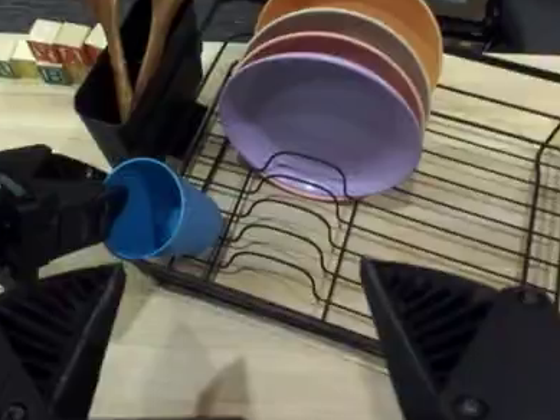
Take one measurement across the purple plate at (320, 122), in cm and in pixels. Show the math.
True size ≈ 17.2 cm
Edges: (226, 85), (415, 166)
Apparent size = √((415 − 226)² + (166 − 85)²) = 206 px
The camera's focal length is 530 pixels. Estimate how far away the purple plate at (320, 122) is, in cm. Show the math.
Distance = focal length × true size / apparent size = 530 × 17.2 / 206 = 44.3 cm
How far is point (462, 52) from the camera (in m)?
0.523
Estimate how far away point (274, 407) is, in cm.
44.6
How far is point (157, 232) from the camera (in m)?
0.447
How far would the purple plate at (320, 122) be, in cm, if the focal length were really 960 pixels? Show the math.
Distance = focal length × true size / apparent size = 960 × 17.2 / 206 = 80.2 cm
